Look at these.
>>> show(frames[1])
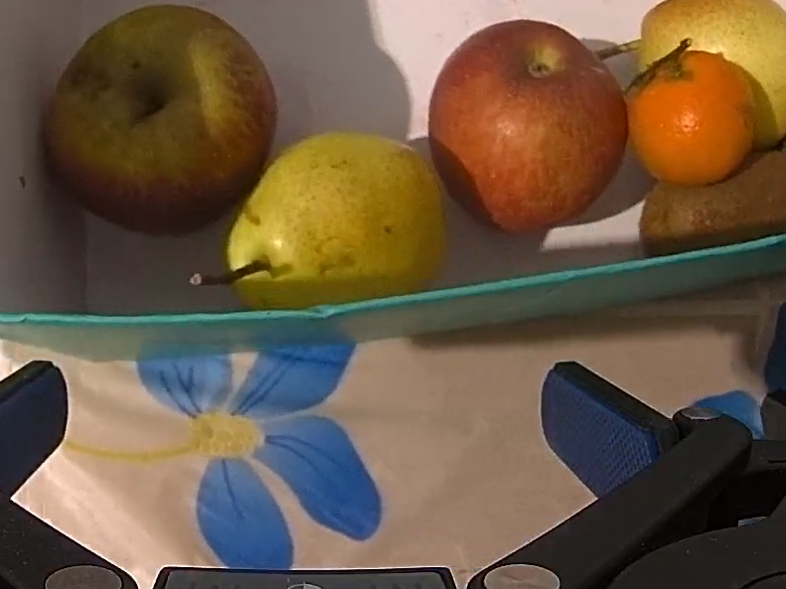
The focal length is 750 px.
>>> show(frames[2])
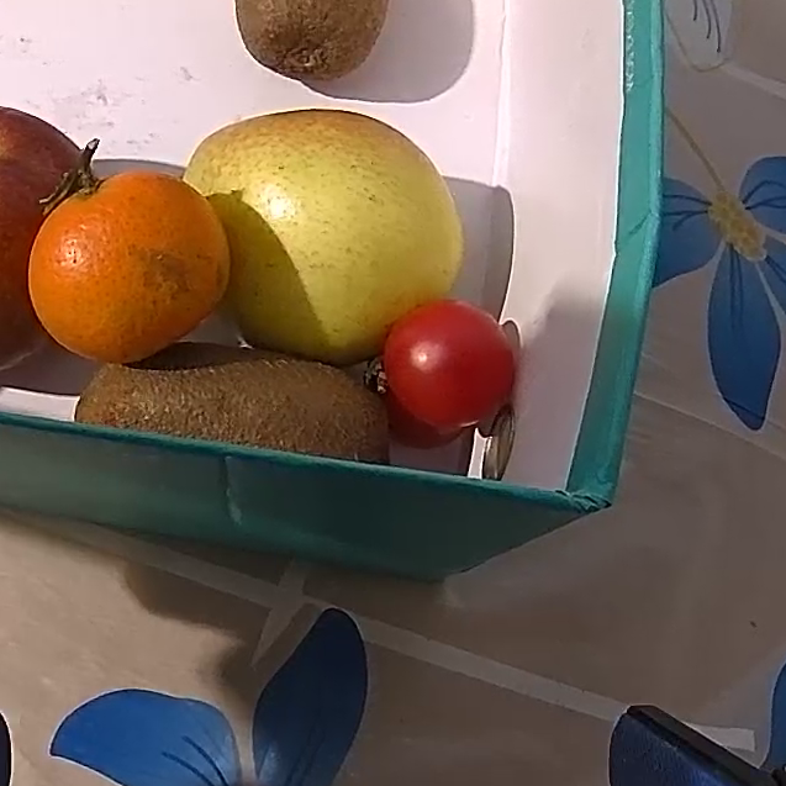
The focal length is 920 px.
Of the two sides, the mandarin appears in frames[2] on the left.
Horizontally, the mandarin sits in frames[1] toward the right.
